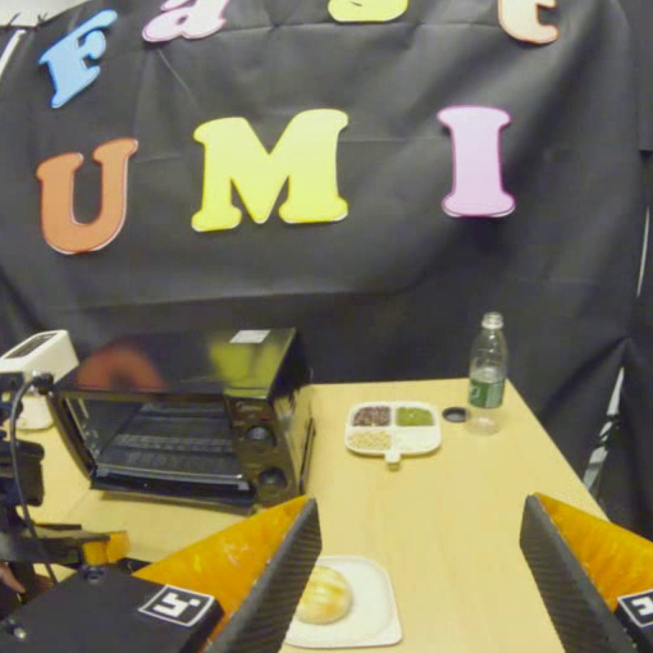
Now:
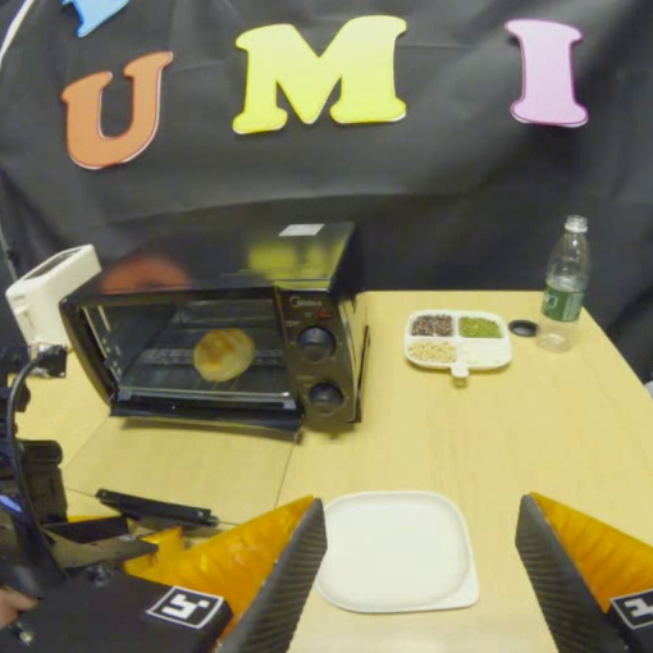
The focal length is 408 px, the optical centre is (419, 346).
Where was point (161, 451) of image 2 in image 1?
[135, 519]
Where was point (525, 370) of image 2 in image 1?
[455, 453]
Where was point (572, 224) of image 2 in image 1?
[489, 321]
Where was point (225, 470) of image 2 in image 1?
[191, 541]
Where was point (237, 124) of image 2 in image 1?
[196, 222]
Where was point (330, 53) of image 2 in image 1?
[279, 150]
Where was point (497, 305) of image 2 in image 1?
[431, 394]
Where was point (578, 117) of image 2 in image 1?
[505, 206]
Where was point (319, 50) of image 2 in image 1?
[269, 147]
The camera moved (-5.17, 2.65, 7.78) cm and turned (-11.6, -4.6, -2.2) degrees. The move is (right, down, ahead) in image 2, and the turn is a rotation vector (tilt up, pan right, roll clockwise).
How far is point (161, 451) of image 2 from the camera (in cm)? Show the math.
In image 1: (135, 519)
Lens distortion: too large to triangulate
Depth: about 41.9 cm
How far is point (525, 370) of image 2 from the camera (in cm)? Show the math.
In image 1: (455, 453)
Lens distortion: too large to triangulate
Depth: about 57.1 cm
